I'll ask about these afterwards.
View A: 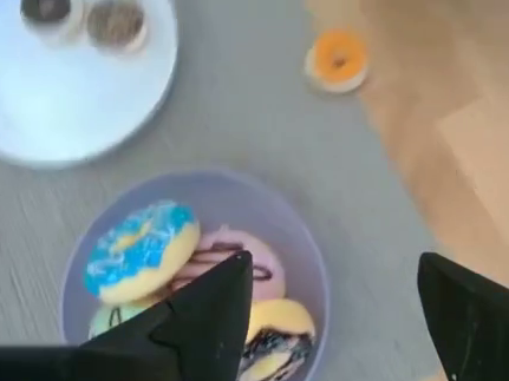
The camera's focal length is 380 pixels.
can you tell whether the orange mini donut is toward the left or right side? right
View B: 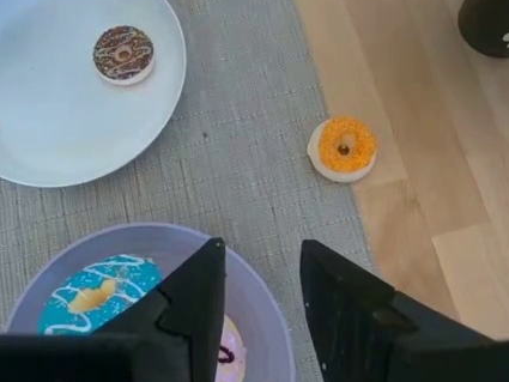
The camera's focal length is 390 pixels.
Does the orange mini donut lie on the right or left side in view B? right
